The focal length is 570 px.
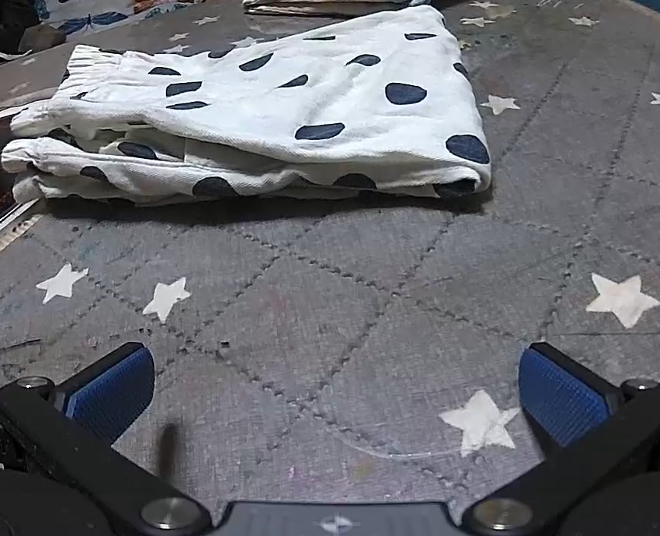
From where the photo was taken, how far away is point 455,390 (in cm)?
16.6

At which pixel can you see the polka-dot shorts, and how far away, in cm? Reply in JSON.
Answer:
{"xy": [276, 112], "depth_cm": 24.7}

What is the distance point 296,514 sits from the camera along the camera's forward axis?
6.0cm

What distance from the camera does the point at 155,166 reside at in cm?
24.5

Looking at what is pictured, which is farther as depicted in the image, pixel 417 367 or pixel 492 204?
pixel 492 204

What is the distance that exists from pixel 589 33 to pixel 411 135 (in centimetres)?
24.8

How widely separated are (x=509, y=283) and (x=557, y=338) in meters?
0.030

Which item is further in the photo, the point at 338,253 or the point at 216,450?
the point at 338,253

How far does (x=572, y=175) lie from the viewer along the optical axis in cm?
23.9

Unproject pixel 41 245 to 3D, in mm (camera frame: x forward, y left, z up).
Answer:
(262, 147, 9)

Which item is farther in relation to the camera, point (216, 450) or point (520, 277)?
point (520, 277)

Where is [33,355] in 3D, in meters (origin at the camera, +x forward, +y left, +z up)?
(0.203, 0.118, -0.037)

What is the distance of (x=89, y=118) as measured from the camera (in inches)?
9.94

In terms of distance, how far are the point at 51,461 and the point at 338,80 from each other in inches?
9.69

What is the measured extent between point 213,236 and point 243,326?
0.062 meters

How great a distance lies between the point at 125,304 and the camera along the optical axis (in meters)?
0.218

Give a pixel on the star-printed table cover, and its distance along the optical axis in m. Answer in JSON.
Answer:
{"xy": [603, 203], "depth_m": 0.221}

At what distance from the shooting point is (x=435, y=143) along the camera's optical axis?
231mm

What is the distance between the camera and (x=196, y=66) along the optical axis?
13.46 inches
